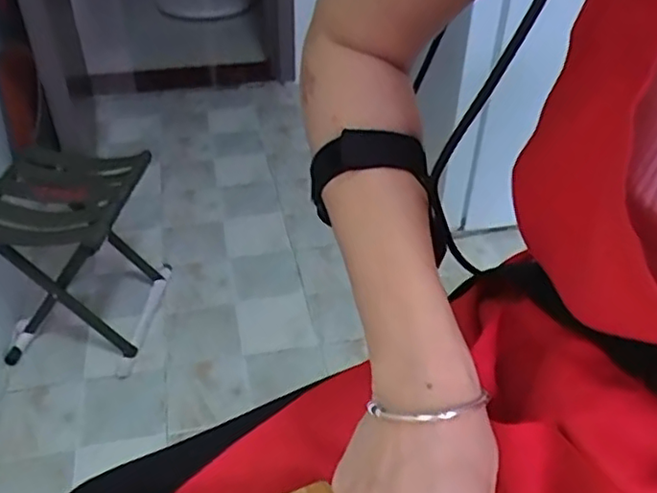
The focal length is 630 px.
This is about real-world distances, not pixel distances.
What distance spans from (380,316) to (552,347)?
0.397 feet

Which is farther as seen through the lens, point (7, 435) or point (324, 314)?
point (324, 314)

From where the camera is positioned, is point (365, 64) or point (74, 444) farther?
point (74, 444)

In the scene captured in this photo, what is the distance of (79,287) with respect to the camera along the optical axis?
1191 mm

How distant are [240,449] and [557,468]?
0.243 m

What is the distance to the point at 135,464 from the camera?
0.534 m

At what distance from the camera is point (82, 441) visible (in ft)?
3.469

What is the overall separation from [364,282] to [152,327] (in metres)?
0.923

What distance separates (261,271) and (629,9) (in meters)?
1.156

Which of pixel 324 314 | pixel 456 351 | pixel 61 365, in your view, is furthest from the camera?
pixel 324 314

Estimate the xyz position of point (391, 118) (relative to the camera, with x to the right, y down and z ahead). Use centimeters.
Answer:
(3.6, -7.3, 36.3)

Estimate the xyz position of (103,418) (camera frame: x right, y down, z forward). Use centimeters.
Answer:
(-38.8, 29.7, 108.1)

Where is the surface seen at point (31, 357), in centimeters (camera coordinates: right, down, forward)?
(-52.8, 19.7, 111.1)

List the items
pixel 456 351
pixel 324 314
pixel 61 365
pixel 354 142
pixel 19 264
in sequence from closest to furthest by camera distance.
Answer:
pixel 456 351
pixel 354 142
pixel 19 264
pixel 61 365
pixel 324 314

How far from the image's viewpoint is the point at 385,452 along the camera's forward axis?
300mm

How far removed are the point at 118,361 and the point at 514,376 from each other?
0.897 meters

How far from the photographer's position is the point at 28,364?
3.629ft

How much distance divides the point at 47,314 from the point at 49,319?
0.039ft

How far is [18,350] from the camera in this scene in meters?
1.119

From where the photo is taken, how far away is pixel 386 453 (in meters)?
0.299

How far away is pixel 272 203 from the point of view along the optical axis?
1.477 m

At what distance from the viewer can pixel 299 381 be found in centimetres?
120.5

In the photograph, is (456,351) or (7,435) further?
(7,435)
